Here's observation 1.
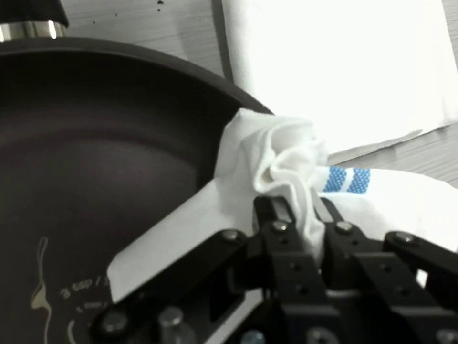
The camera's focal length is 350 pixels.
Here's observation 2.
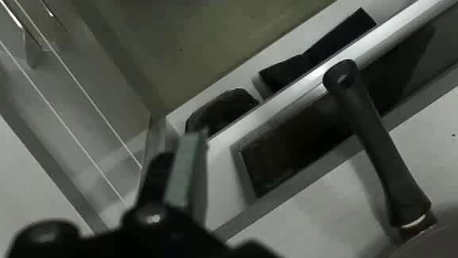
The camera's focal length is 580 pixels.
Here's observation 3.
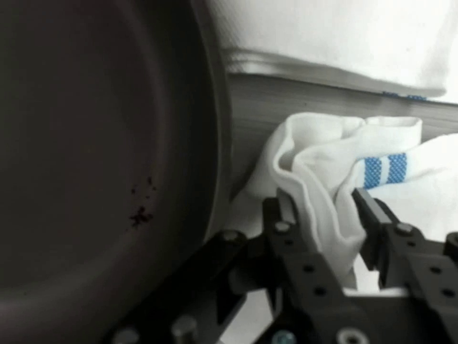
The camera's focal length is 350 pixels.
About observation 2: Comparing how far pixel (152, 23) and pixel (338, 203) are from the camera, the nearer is pixel (338, 203).
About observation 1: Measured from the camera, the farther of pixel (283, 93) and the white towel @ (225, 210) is pixel (283, 93).
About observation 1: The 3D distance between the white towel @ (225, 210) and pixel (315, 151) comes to 5.0 cm.
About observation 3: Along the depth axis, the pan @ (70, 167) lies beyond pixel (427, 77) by 3.6 cm.
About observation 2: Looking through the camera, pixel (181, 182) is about 13.4 cm away.
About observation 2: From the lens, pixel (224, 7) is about 138.2 cm away.
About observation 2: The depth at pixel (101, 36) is 132.5 cm.
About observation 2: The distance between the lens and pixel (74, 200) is 60.4 cm.
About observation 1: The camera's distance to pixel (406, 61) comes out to 29.0 cm.
